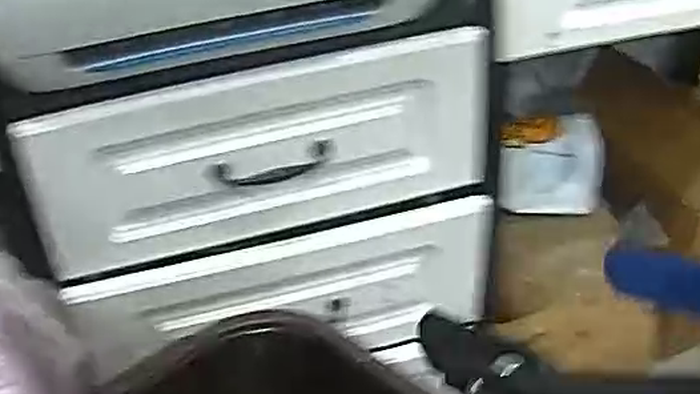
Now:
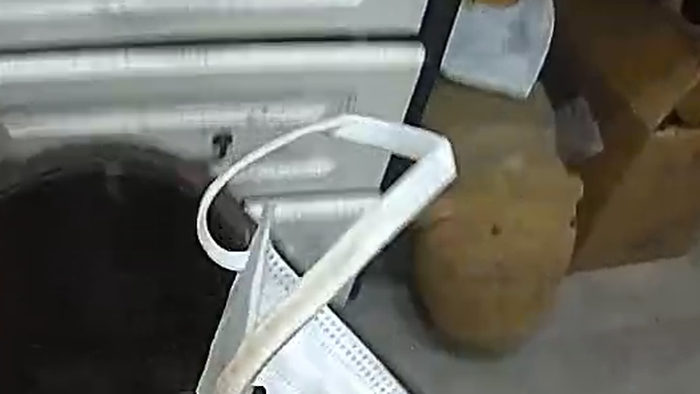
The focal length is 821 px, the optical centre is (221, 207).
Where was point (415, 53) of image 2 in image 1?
[480, 202]
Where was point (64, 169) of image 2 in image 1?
[227, 336]
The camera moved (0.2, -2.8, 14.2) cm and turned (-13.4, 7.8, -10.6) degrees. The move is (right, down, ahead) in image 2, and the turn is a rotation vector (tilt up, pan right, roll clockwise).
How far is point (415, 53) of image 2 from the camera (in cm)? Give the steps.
Same point in image 1: (480, 202)
Lens distortion: too large to triangulate
Estimated depth ≈ 67.5 cm
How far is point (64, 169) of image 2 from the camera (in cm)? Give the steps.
Same point in image 1: (227, 336)
Lens distortion: small
Without the rotation = (227, 336) rotated by (13.4, -7.8, 10.6) degrees = (109, 132)
Disparity in x = 109 − 64 = 45 px
Pixels from centre = 109 − 221 = -112 px
Depth = (focal length × move right − pixels from centre × move ahead) ÷ disparity = (821 × 0.2 − (-112) × 14.2) ÷ 45 = (164.2 − (-1590.4)) ÷ 45 = 1754.6 ÷ 45 = 39.0 cm
